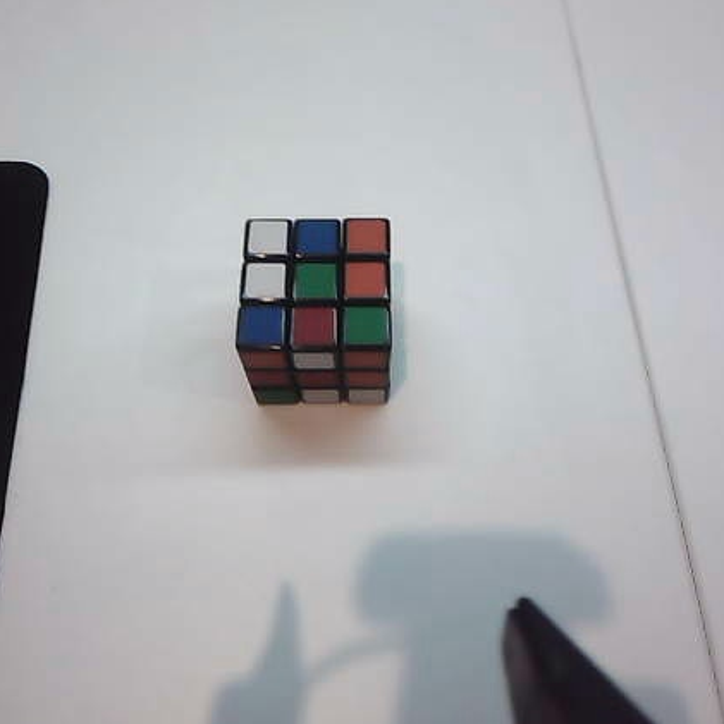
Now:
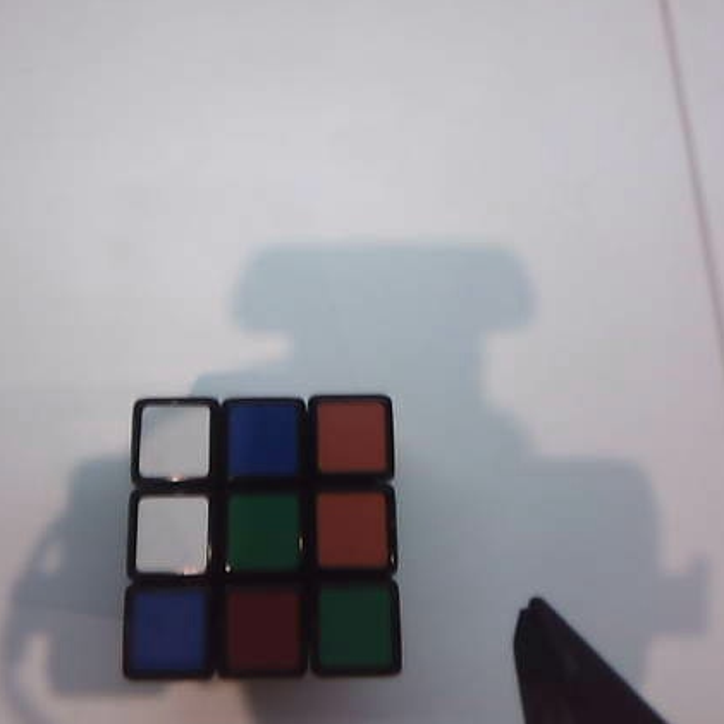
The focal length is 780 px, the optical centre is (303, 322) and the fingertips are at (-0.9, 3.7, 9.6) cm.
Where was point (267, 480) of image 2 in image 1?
[318, 256]
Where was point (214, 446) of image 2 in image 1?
[289, 240]
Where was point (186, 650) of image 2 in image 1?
[272, 335]
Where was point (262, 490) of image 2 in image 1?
[315, 261]
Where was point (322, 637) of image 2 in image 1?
[348, 330]
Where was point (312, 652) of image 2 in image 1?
[342, 337]
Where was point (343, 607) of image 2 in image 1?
[359, 317]
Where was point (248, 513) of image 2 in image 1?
[307, 271]
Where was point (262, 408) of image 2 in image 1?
[316, 223]
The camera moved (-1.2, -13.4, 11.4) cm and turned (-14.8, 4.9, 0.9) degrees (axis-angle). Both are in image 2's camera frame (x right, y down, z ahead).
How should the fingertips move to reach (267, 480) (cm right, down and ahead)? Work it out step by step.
Same point in image 1: (318, 256)
Lens distortion: small
Corrected for the turn = (318, 256) rotated by (14.8, -4.9, -0.9) degrees = (247, 43)
Shift in y = 43 - 480 = -437 px
Pixels from centre = 43 - 322 = -279 px
Depth = (focal length * move down - pixels from centre * move ahead) / shift = (780 * (-13.4) - (-279) * 11.4) / (-437) = (-10452 - (-3180.6)) / (-437) = -7271.4 / (-437) = 16.6 cm
Right of the camera = (x - centre x) * depth / focal length = (267 - 303) * 16.6 / 780 = -0.8 cm
Down from the camera = (y - centre y) * depth / focal length = (480 - 322) * 16.6 / 780 = 3.4 cm
Offset = (right, down, depth) - fingertips = (-0.8, 3.4, 16.6) - (-0.9, 3.7, 9.6) = (0.1, -0.3, 7.0) cm
If I closed now, would that point be between the fingertips? no
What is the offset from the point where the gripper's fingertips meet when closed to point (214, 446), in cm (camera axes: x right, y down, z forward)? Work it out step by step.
Same point in image 1: (289, 240)
Lens distortion: small
Corrected for the turn = (289, 240) rotated by (14.8, -4.9, -0.9) degrees = (216, 25)
Shift in y = 25 - 446 = -421 px
Pixels from centre = 25 - 322 = -297 px
Depth = (focal length * move down - pixels from centre * move ahead) / shift = (780 * (-13.4) - (-297) * 11.4) / (-421) = (-10452 - (-3385.8)) / (-421) = -7066.2 / (-421) = 16.8 cm
Right of the camera = (x - centre x) * depth / focal length = (214 - 303) * 16.8 / 780 = -1.9 cm
Down from the camera = (y - centre y) * depth / focal length = (446 - 322) * 16.8 / 780 = 2.7 cm
Offset = (right, down, depth) - fingertips = (-1.9, 2.7, 16.8) - (-0.9, 3.7, 9.6) = (-1.0, -1.0, 7.2) cm
If I closed now, would that point be between the fingertips? no
